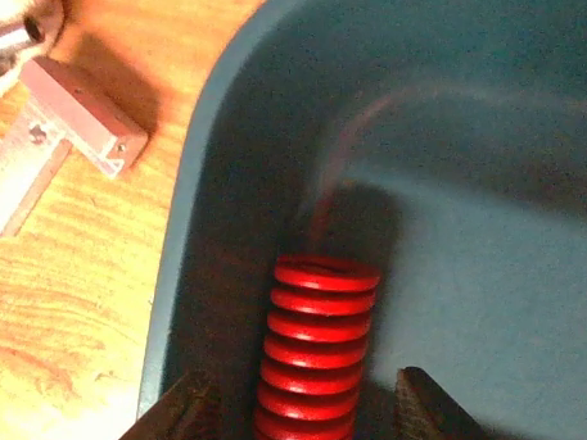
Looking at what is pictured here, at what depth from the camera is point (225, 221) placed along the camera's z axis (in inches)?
4.49

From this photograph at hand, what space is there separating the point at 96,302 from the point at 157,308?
0.10 metres

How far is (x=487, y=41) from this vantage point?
0.378ft

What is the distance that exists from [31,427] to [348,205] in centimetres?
15.9

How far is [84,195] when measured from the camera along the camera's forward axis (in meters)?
0.19

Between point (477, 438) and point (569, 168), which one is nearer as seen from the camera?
point (477, 438)

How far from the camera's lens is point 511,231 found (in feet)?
0.46

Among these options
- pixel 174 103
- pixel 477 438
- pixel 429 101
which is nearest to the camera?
pixel 477 438

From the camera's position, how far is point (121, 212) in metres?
0.18

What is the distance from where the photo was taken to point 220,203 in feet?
0.36

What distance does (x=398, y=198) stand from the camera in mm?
149

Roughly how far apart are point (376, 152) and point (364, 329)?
52 millimetres

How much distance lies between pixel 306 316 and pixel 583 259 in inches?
3.06

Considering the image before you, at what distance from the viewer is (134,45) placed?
0.18 metres

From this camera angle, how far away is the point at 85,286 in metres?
0.19

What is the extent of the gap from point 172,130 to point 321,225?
6.4 centimetres

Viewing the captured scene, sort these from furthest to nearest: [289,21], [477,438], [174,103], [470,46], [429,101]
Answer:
[174,103]
[429,101]
[470,46]
[289,21]
[477,438]

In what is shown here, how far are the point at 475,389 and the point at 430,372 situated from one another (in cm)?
1.4

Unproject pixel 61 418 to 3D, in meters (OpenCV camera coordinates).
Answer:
(-0.092, 0.079, 0.197)

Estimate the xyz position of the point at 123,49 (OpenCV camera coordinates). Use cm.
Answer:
(-6.1, -6.1, 17.9)

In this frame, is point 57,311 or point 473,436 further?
point 57,311

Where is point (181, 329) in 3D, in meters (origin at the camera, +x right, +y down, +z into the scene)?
(-0.024, 0.023, 0.107)

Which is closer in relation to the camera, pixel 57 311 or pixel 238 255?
pixel 238 255
